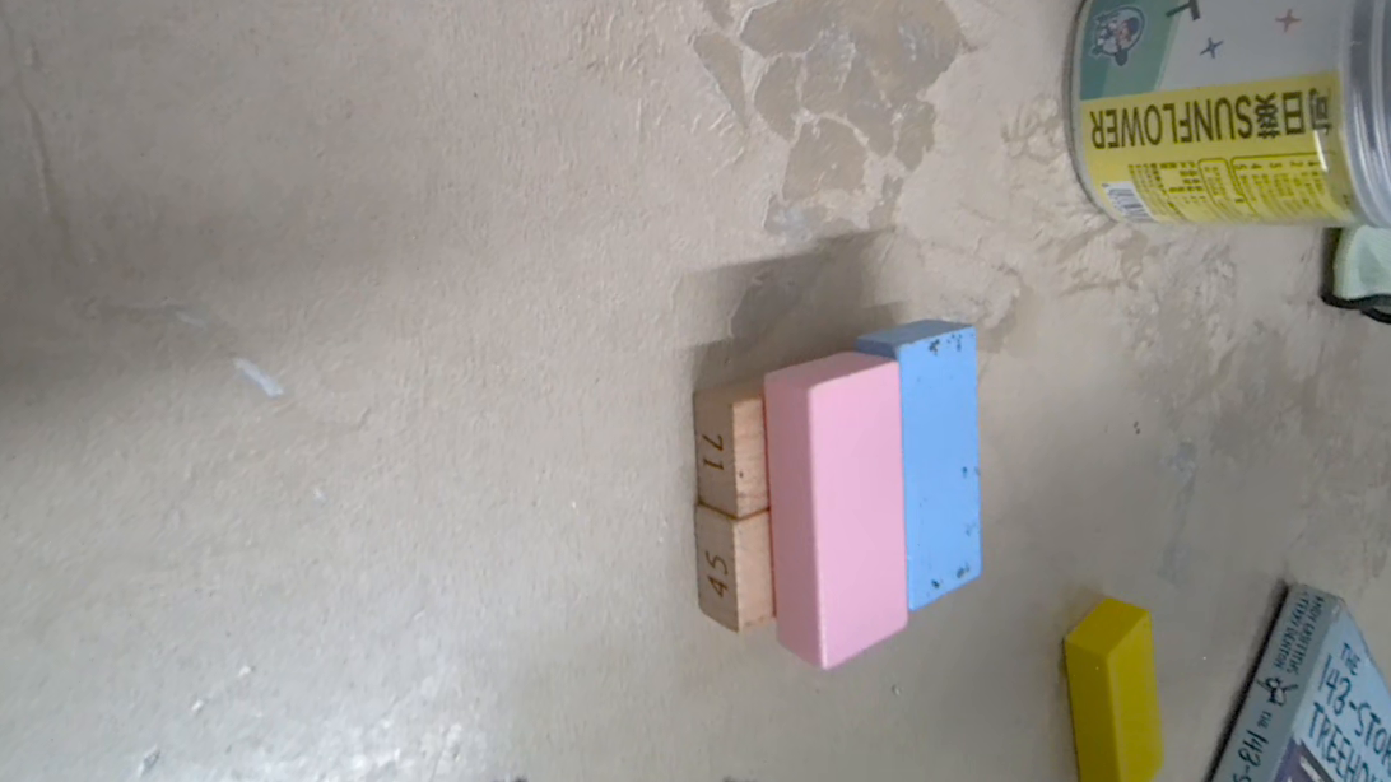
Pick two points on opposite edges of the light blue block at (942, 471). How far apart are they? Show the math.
Actual span ≈ 6.5 cm
Endpoints: (912, 324), (965, 582)
Span in the image = √((965 − 912)² + (582 − 324)²) = 263 px
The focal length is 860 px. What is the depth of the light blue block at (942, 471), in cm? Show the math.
Depth = focal length × actual span / span in the image = 860 × 6.5 / 263 = 21.3 cm
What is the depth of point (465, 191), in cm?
16.7
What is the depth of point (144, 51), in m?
0.14
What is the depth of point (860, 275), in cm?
23.1
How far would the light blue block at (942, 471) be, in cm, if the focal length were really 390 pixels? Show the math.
Depth = focal length × actual span / span in the image = 390 × 6.5 / 263 = 9.6 cm
